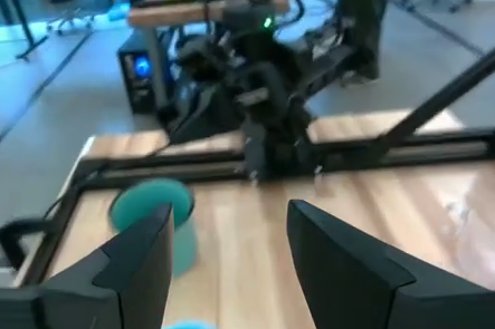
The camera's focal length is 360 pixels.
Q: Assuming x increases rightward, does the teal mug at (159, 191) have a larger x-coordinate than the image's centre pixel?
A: no
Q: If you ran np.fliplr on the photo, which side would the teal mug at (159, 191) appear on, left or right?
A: right
